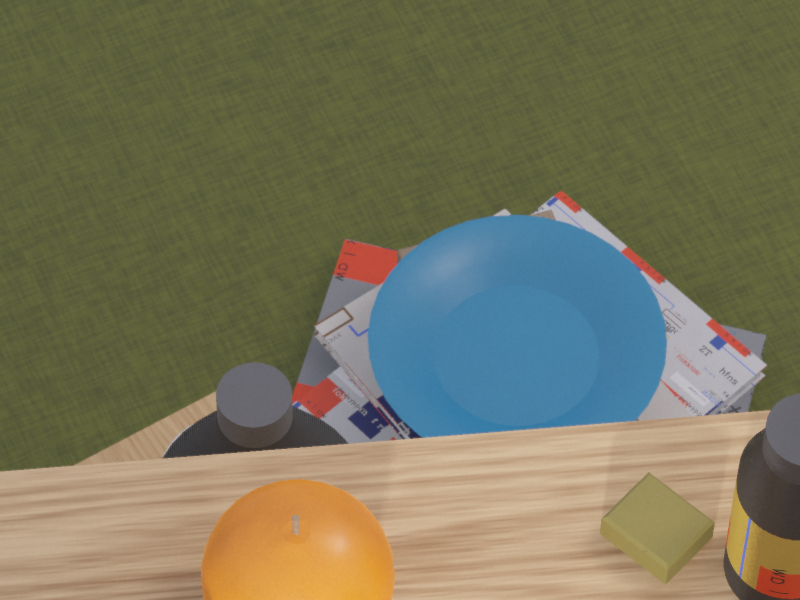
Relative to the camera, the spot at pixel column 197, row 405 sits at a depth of 5.9 feet.
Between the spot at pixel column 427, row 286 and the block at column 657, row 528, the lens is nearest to the block at column 657, row 528.
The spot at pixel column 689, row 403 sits 5.8 feet from the camera.
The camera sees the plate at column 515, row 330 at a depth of 5.8 feet.
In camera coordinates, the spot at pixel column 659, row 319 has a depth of 5.7 feet.
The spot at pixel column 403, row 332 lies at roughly 5.7 feet from the camera.
